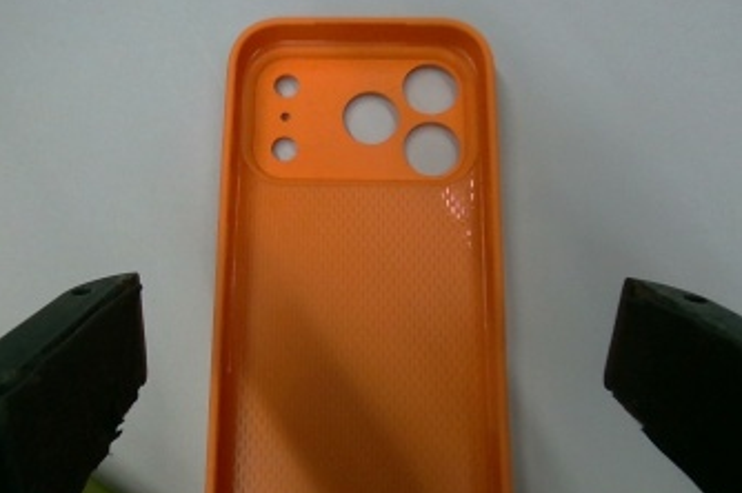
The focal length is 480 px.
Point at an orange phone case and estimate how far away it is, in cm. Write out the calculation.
Position in the image: (358, 320)
Edge pixels: (218, 268), (500, 268)
Size in the image = 500 - 218 = 282 px
Physical size: about 8.2 cm
Depth = focal length * physical size / size in the image = 480 * 8.2 / 282 = 14.0 cm
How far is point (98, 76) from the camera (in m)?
0.16
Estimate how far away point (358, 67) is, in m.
0.15
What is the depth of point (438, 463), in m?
0.13
